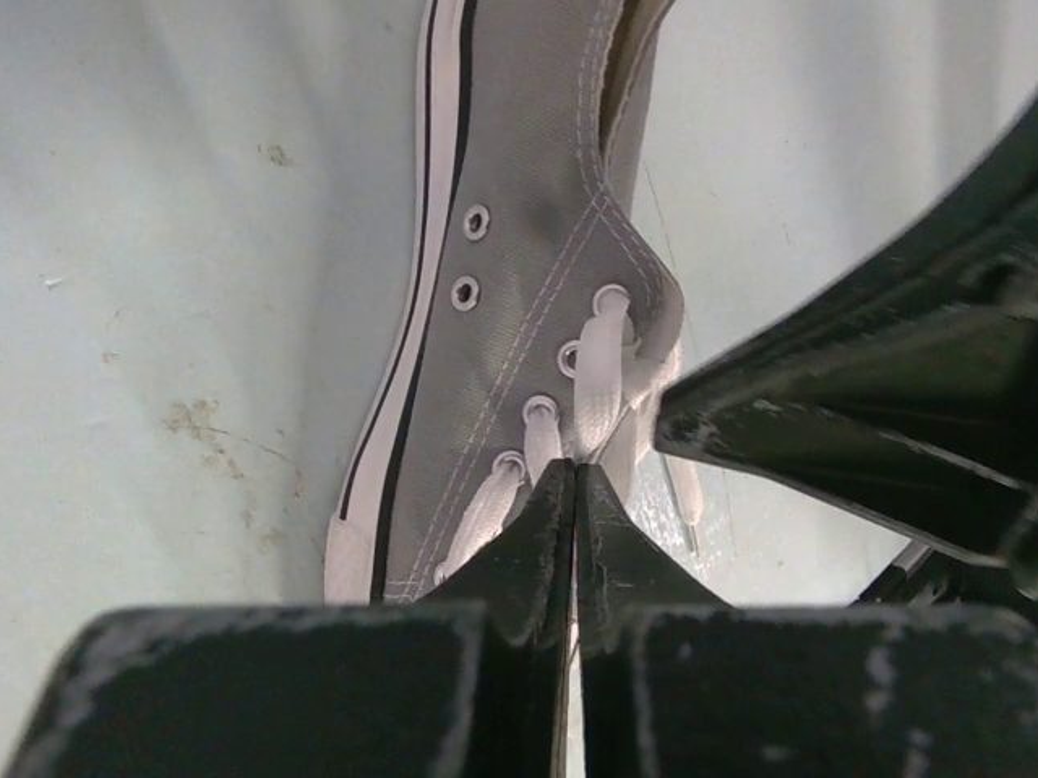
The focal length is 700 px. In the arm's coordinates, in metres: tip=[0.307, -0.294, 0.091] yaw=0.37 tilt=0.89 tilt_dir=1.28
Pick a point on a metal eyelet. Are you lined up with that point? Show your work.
Metal eyelet: at (467, 287)
Where the gripper would land if lowered vertically: (506, 443)
Offset right in the picture ~ -0.003 m
Offset up in the picture ~ 0.037 m
Picture right, in the arm's axes = (cos(yaw), sin(yaw)) = (cos(0.37), sin(0.37)) = (0.932, 0.362)
Picture up, in the arm's axes = (-sin(yaw), cos(yaw)) = (-0.362, 0.932)
Move = offset right * picture right + offset up * picture up = -0.003 * (0.932, 0.362) + 0.037 * (-0.362, 0.932) = (-0.016, 0.033) m
New position = tip + move = (0.307, -0.294) + (-0.016, 0.033) = (0.291, -0.261) m
Distance to move = sqrt((-0.016)**2 + 0.033**2) = 0.037 m
Lined up (within 0.02 m)? 0.037 >= 0.02, so no
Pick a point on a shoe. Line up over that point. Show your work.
Shoe: at (536, 360)
Where the gripper would land if lowered vertically: (506, 443)
Offset right in the picture ~ 0.007 m
Offset up in the picture ~ 0.021 m
Picture right, in the arm's axes = (cos(yaw), sin(yaw)) = (cos(0.37), sin(0.37)) = (0.932, 0.362)
Picture up, in the arm's axes = (-sin(yaw), cos(yaw)) = (-0.362, 0.932)
Move = offset right * picture right + offset up * picture up = 0.007 * (0.932, 0.362) + 0.021 * (-0.362, 0.932) = (-0.001, 0.022) m
New position = tip + move = (0.307, -0.294) + (-0.001, 0.022) = (0.306, -0.272) m
Distance to move = sqrt((-0.001)**2 + 0.022**2) = 0.022 m
Already lined up (within 0.02 m)? 0.022 >= 0.02, so no
